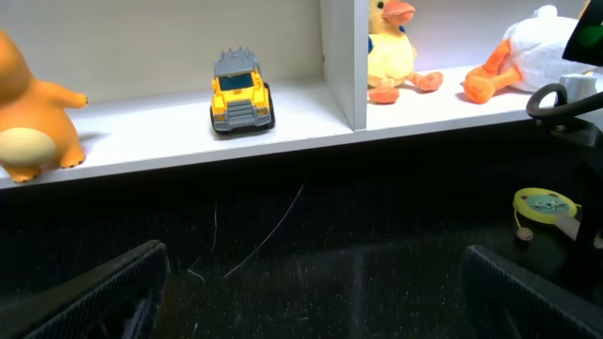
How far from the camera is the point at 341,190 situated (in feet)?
1.254

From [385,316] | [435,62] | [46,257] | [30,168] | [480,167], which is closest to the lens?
[385,316]

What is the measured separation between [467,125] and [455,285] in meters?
0.156

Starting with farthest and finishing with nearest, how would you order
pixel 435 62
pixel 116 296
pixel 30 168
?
1. pixel 435 62
2. pixel 30 168
3. pixel 116 296

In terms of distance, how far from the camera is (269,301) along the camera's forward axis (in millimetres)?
260

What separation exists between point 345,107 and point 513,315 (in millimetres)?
279

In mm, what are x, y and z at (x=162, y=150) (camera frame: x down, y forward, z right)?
(-20, 308, -134)

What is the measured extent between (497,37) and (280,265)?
42.1 cm

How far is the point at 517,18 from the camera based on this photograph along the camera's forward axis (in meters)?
0.407

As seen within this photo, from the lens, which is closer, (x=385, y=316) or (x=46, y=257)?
(x=385, y=316)

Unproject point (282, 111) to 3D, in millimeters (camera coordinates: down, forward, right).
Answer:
(-70, 362, -15)

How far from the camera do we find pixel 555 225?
0.298 meters

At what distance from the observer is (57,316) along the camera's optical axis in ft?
0.195

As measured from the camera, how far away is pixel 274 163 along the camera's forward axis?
0.449m

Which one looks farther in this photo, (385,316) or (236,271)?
(236,271)

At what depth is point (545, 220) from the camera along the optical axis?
0.290m

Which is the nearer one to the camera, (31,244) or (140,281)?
(140,281)

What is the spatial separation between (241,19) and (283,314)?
1.209ft

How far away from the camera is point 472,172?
387 mm

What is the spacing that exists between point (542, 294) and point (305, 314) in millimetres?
208

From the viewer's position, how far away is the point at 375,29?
345 millimetres

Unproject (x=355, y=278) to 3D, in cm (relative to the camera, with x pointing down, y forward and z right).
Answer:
(9.7, 27.3, 5.4)

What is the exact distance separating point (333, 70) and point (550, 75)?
223mm
